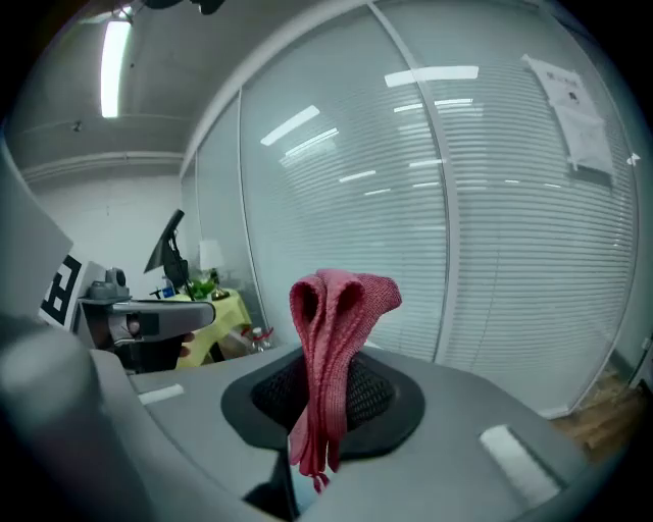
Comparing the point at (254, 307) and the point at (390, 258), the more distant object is the point at (254, 307).
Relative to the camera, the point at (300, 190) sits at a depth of 29.0 in.
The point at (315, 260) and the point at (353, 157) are 20.2 in apart.
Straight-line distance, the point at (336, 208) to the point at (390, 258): 12.6 in.
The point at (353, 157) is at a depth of 22.4 in.
